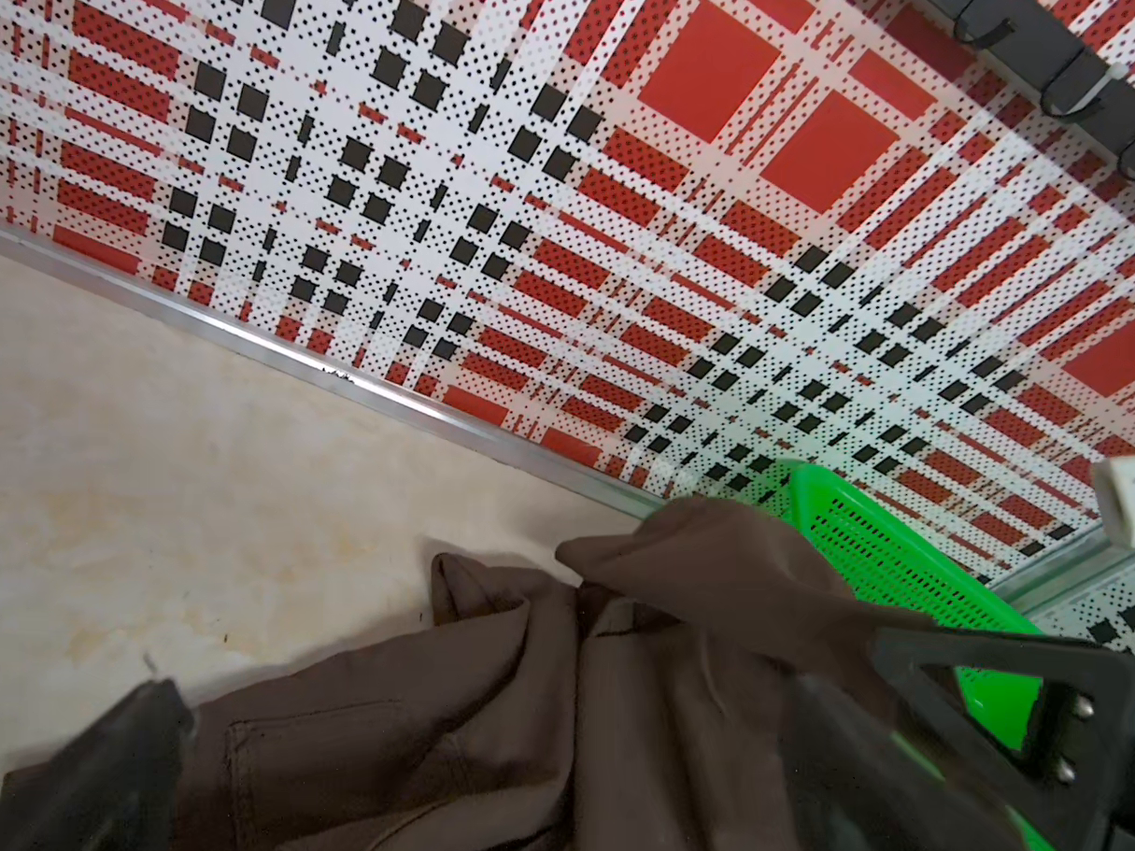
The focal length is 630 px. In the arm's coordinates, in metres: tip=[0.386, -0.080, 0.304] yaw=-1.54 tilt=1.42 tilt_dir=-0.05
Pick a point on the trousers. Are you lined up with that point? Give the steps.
Trousers: pixel (445, 773)
Where the gripper would land if it went straight down: below the picture
Error right in the picture ~ 0.120 m
Error up in the picture ~ 0.107 m
Picture right, in the arm's axes = (cos(yaw), sin(yaw)) = (cos(-1.54), sin(-1.54)) = (0.031, -1.000)
Picture up, in the arm's axes = (-sin(yaw), cos(yaw)) = (1.000, 0.031)
Move = error right * picture right + error up * picture up = 0.120 * (0.031, -1.000) + 0.107 * (1.000, 0.031) = (0.111, -0.117) m
Target = tip + move = (0.386, -0.080) + (0.111, -0.117) = (0.497, -0.197) m
Distance to move = sqrt(0.111**2 + (-0.117)**2) = 0.161 m
Lined up (within 0.02 m)? 0.161 >= 0.02, so no
